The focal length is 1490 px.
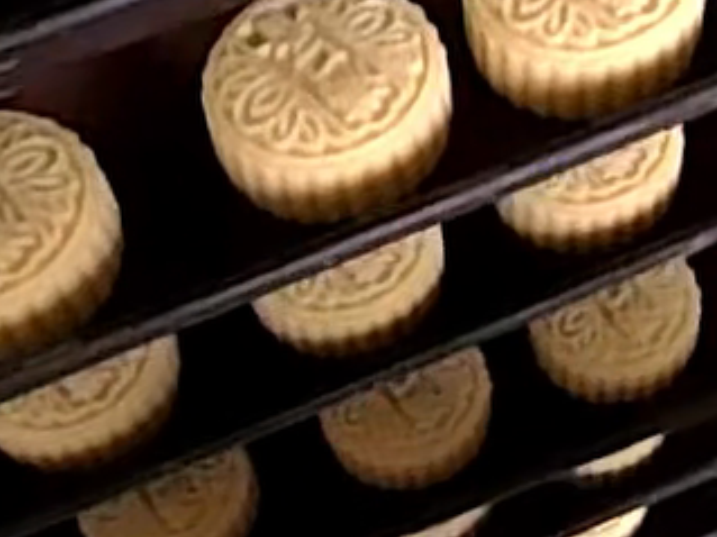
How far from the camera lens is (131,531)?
55.0 centimetres

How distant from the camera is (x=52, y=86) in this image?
1.568 ft

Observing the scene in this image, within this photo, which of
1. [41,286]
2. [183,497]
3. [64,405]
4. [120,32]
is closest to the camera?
[120,32]

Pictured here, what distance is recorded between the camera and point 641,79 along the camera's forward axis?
0.404 metres

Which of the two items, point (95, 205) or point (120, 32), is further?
point (95, 205)

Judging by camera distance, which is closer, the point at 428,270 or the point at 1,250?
the point at 1,250

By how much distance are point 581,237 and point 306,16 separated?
13.0 cm

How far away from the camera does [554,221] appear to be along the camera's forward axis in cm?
48.9

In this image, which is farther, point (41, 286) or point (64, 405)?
point (64, 405)

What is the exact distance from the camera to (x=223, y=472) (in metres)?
0.551

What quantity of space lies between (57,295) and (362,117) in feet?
0.301

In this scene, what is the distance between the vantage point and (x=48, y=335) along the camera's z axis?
396mm

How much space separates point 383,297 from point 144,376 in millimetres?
80

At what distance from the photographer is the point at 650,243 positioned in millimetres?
497

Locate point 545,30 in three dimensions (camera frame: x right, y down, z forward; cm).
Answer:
(5.0, -6.4, 40.1)

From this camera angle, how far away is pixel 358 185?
39.7cm

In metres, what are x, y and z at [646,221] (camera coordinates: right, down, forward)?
(0.096, -0.016, 0.493)

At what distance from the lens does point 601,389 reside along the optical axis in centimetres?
56.6

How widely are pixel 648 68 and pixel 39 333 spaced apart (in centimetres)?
17.7

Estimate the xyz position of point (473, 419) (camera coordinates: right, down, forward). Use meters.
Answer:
(0.043, 0.057, 0.561)

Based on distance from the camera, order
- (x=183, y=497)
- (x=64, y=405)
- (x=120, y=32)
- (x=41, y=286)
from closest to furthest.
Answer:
(x=120, y=32) < (x=41, y=286) < (x=64, y=405) < (x=183, y=497)

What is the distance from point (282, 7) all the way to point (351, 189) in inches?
2.30

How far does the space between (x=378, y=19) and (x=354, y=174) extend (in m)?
0.046
